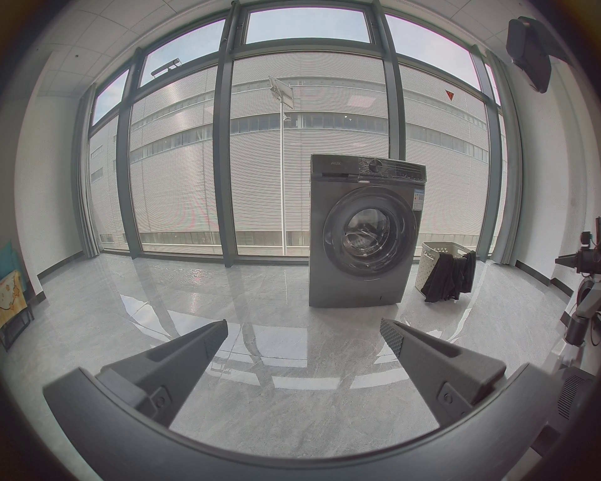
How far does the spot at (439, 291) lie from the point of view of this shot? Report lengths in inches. 31 inches.
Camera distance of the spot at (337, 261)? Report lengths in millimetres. 777 millimetres.
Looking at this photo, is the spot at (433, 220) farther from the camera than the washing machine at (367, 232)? Yes.
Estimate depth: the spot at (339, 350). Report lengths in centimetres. 65 centimetres.
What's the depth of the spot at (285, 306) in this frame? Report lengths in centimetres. 95 centimetres.
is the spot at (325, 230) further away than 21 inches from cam Yes.
